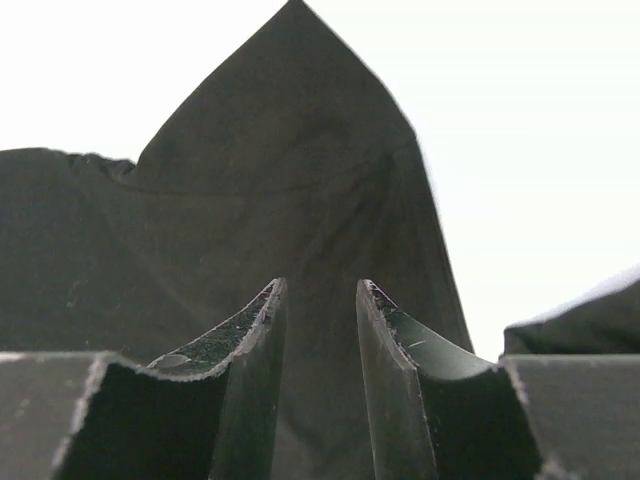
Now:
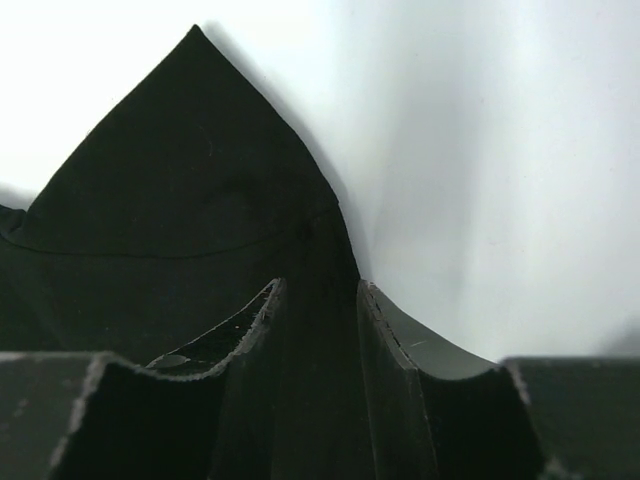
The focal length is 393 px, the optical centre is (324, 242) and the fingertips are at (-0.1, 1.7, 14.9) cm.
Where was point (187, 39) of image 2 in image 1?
[287, 6]
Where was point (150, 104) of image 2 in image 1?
[252, 61]
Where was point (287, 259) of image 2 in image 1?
[370, 187]
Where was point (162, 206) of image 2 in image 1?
[257, 148]
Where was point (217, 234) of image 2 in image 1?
[307, 169]
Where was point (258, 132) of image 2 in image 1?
[346, 81]
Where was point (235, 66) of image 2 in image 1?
[328, 27]
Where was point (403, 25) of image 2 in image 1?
out of view
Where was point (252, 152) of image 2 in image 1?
[340, 98]
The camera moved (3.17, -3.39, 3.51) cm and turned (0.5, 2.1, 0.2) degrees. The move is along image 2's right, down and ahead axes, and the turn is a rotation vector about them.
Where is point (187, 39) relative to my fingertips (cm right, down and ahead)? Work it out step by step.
In image 1: (287, 6)
Lens distortion: small
Without the rotation = (287, 6) rotated by (-0.5, -2.1, -0.2) degrees = (272, 10)
Shift in x = 272 - 187 = 85 px
Pixels from centre = 272 - 324 = -52 px
Depth = (focal length * move right - pixels from centre * move ahead) / shift = (393 * 3.17 - (-52) * 3.51) / 85 = (1245.81 - (-182.52)) / 85 = 1428.33 / 85 = 16.8 cm
Right of the camera = (x - centre x) * depth / focal length = (187 - 324) * 16.8 / 393 = -5.9 cm
Down from the camera = (y - centre y) * depth / focal length = (39 - 242) * 16.8 / 393 = -8.7 cm
From the fingertips = (right, down, depth) - fingertips = (-5.9, -8.7, 16.8) - (-0.1, 1.7, 14.9) = (-5.8, -10.4, 1.9) cm
Between the fingers? no
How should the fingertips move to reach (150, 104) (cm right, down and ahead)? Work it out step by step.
In image 1: (252, 61)
Lens distortion: small
Without the rotation = (252, 61) rotated by (-0.5, -2.1, -0.2) degrees = (237, 64)
Shift in x = 237 - 150 = 87 px
Pixels from centre = 237 - 324 = -87 px
Depth = (focal length * move right - pixels from centre * move ahead) / shift = (393 * 3.17 - (-87) * 3.51) / 87 = (1245.81 - (-305.37)) / 87 = 1551.18 / 87 = 17.8 cm
Right of the camera = (x - centre x) * depth / focal length = (150 - 324) * 17.8 / 393 = -7.9 cm
Down from the camera = (y - centre y) * depth / focal length = (104 - 242) * 17.8 / 393 = -6.3 cm
From the fingertips = (right, down, depth) - fingertips = (-7.9, -6.3, 17.8) - (-0.1, 1.7, 14.9) = (-7.8, -8.0, 2.9) cm
Between the fingers? no
